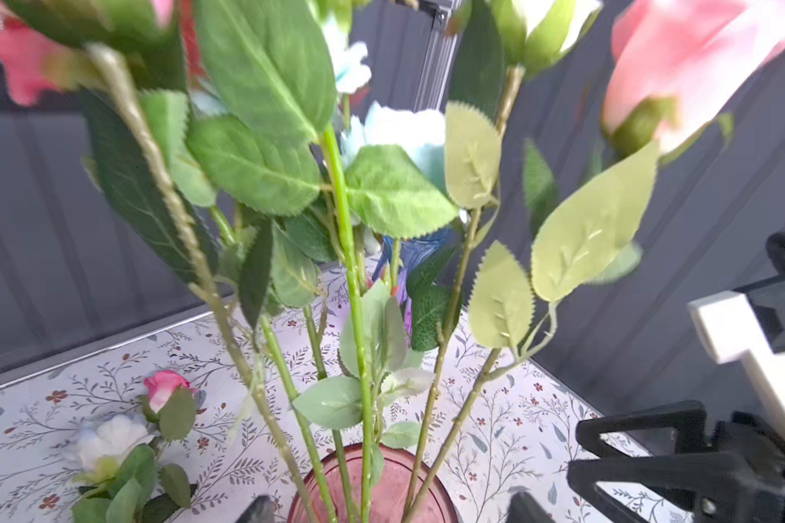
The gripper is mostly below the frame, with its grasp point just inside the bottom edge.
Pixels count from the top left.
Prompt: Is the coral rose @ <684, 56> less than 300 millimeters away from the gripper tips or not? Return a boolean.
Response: true

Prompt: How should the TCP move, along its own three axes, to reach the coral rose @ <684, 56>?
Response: right 85 millimeters; up 101 millimeters; forward 59 millimeters

